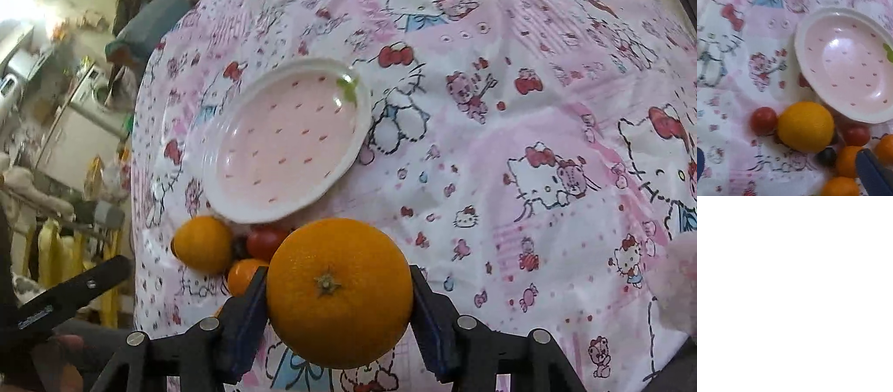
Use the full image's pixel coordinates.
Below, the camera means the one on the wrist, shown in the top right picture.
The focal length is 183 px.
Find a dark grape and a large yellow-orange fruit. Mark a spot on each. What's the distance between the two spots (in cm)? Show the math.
Dark grape: pixel (825, 156), depth ~ 20.2 cm
Large yellow-orange fruit: pixel (805, 126), depth ~ 17.7 cm
Offset in the image plane ~ 4.9 cm
Depth offset = 20.2 - 17.7 = 2.5 cm
Straight-line distance = sqrt(offset in the image plane**2 + depth offset**2) = sqrt(4.9**2 + 2.5**2) = 5.5 cm
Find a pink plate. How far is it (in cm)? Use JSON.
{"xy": [853, 64], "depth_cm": 26.6}
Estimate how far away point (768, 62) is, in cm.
23.9
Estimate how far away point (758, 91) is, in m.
0.223
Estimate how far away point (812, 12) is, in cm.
26.0
